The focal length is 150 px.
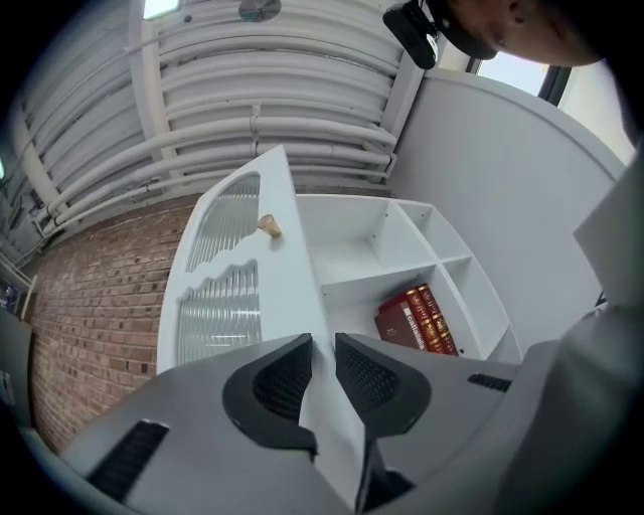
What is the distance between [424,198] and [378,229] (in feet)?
2.419

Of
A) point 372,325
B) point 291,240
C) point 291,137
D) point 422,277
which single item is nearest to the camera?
point 291,240

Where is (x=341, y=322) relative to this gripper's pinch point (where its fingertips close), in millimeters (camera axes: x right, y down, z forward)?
(58, 165, 381)

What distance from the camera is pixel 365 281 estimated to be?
0.350m

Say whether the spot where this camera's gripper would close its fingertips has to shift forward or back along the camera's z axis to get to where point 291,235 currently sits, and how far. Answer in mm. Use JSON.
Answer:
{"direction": "forward", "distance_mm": 44}

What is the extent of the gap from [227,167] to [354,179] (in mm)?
1043

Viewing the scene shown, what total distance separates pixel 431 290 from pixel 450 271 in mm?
228

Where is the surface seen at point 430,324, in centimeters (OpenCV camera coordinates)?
(30.7, 18.9, 35.9)

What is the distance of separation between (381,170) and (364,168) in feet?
0.494

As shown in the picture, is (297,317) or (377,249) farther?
(377,249)

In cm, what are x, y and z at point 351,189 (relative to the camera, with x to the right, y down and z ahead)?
(25.3, -58.7, 122.0)

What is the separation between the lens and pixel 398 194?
127.0cm

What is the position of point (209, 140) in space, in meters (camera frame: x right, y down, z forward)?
(-0.843, -0.889, 0.814)

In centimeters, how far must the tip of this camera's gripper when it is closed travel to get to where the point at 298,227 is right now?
10.2

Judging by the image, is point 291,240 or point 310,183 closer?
point 291,240

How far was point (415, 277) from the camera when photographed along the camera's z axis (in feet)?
1.453

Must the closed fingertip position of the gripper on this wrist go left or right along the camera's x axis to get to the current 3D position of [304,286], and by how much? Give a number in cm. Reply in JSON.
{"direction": "left", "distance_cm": 2.4}

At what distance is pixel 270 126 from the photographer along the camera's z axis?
0.684 meters

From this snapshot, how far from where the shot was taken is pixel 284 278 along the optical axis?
0.139 meters

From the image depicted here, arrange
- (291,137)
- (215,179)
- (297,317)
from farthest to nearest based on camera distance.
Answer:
(291,137), (215,179), (297,317)

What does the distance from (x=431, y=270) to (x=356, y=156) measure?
3.065 ft

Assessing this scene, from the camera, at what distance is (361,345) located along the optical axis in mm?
83

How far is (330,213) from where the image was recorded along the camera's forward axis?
563mm

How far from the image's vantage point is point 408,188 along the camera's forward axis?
3.787ft

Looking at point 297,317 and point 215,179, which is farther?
point 215,179

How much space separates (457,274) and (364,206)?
525mm

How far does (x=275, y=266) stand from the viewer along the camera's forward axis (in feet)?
0.475
